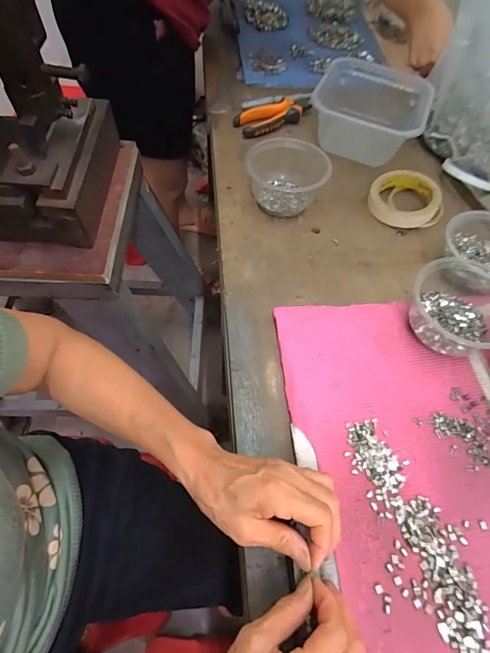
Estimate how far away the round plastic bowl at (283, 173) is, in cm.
50.2
